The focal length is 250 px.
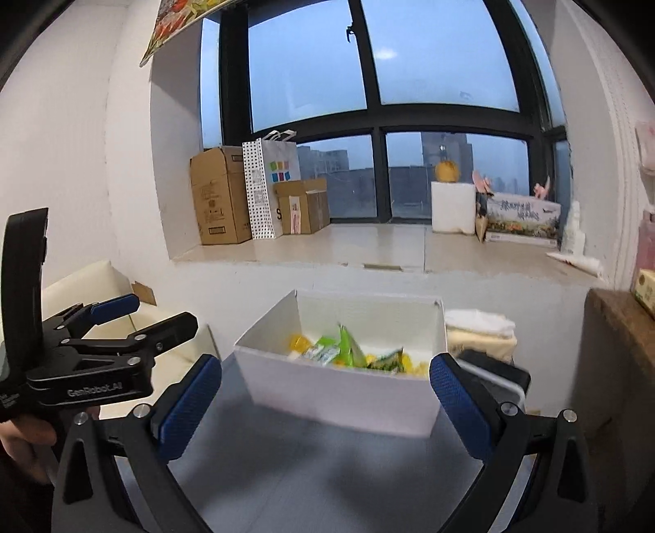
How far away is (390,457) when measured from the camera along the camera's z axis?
261mm

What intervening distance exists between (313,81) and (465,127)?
2.362 ft

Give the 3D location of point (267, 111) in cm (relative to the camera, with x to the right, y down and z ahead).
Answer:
(-28.4, -88.7, 106.0)

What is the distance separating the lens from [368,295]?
0.451 metres

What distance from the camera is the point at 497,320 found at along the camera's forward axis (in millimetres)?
335

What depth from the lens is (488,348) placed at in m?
0.337

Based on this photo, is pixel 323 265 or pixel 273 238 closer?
pixel 323 265

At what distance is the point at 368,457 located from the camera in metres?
0.267

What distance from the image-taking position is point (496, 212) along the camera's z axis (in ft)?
2.101

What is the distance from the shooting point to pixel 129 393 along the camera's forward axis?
0.093 meters

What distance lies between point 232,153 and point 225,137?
1.342 feet

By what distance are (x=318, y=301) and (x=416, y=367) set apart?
22.5 cm

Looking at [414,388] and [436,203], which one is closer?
[414,388]

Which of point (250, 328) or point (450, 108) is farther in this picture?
point (450, 108)

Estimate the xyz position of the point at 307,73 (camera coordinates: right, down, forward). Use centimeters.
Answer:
(-7.4, -101.6, 90.4)

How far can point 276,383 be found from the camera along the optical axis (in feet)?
1.074

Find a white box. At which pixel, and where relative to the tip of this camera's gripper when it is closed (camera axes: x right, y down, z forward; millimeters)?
(344, 393), offset (25, 98, 159)

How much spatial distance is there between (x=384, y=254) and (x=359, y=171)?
583mm
